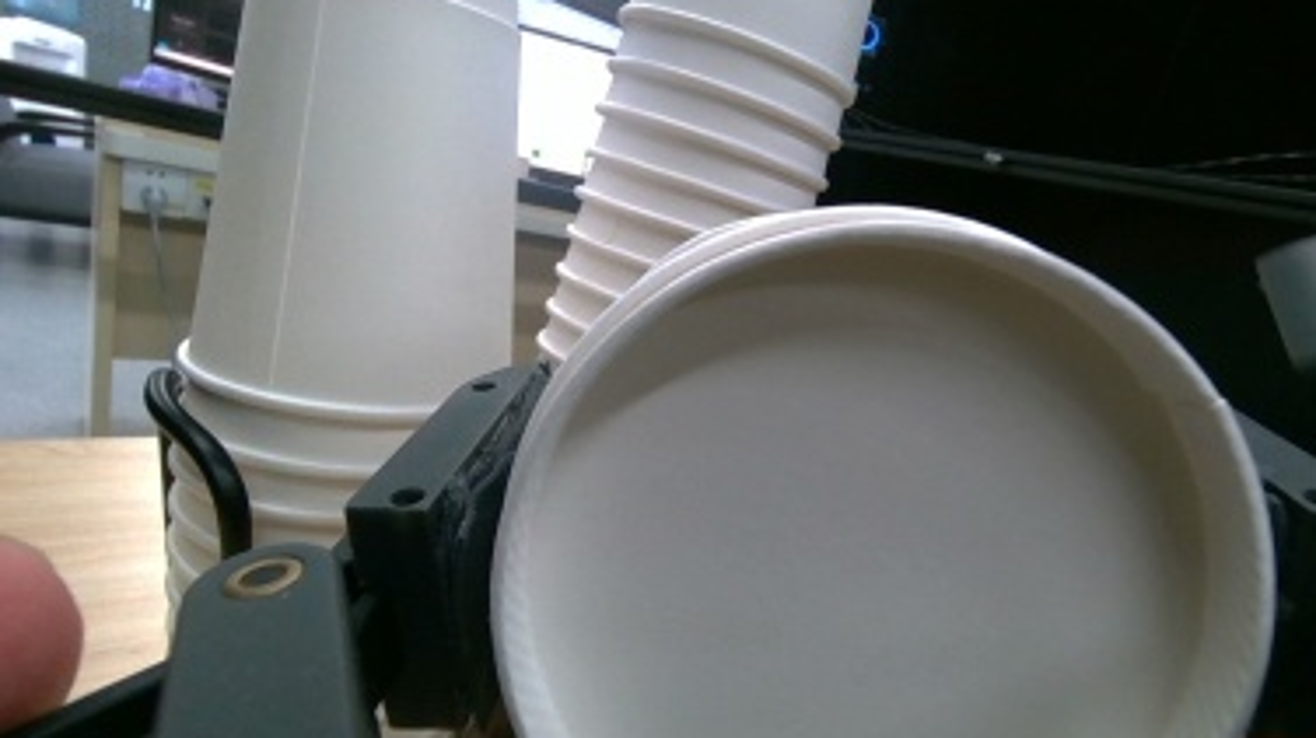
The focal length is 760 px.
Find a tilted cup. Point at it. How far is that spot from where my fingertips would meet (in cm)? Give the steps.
Where the fingertips would meet: pixel (806, 452), depth ≈ 11.4 cm
Tilted cup: pixel (883, 547), depth ≈ 7.7 cm
Forward = object depth − fingertip depth = 7.7 − 11.4 = -3.7 cm
Right of the fingertips ≈ 0.5 cm
Down from the fingertips ≈ 0.7 cm
Total distance = √(forward² + right² + down²) = √((-3.7)² + 0.5² + 0.7²) = 3.8 cm
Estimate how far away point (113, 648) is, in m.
0.28
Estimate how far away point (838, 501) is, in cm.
7.7
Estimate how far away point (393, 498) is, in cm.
7.4
